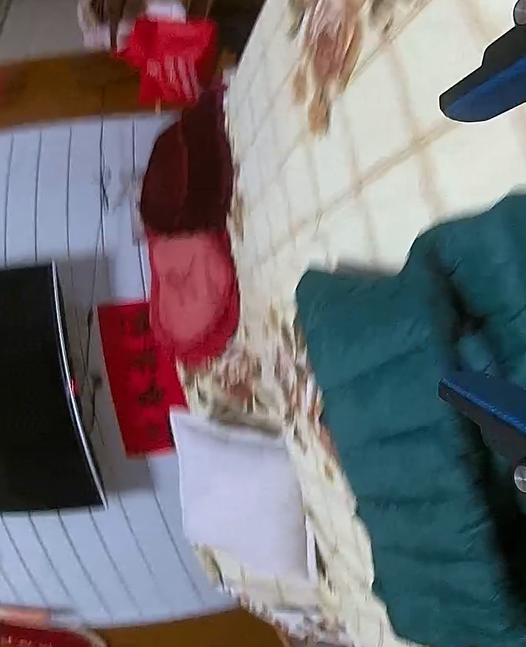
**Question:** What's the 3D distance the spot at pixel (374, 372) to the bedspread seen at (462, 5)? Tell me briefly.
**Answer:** Roughly 279mm.

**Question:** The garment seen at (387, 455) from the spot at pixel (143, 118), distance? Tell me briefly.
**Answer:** About 1345mm.

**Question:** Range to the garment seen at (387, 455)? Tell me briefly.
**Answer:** I'd estimate 271mm.

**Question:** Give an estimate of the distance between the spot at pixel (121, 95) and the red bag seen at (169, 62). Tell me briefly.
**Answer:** Straight line: 300mm.

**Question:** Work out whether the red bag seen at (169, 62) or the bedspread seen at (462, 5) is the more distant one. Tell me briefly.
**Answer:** The red bag is deeper.

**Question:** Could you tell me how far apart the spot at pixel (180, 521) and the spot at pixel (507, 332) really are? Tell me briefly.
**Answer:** The distance is about 1228mm.

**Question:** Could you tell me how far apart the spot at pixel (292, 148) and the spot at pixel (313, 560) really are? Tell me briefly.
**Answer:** I'd say 849mm.

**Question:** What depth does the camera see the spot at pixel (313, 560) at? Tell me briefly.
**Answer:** That's 775mm.

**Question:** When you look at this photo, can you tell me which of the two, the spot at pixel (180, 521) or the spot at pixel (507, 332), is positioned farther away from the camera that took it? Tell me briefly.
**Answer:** The spot at pixel (180, 521) lies farther out.

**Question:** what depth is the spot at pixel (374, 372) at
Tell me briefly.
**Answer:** Somewhere near 277mm.

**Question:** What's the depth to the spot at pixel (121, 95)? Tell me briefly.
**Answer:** Estimated at 1153mm.

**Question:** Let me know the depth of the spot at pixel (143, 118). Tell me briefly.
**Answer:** Around 1197mm.

